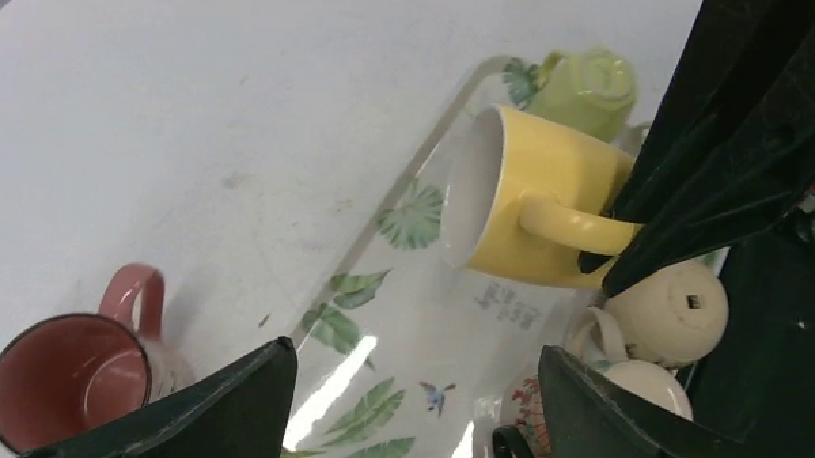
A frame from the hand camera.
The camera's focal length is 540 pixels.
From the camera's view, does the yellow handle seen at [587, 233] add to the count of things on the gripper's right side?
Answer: yes
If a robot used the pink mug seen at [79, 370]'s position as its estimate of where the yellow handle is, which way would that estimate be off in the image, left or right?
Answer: left
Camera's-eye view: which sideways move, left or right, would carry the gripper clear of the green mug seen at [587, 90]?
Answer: left
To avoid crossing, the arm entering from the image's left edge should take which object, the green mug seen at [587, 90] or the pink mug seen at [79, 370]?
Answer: the pink mug
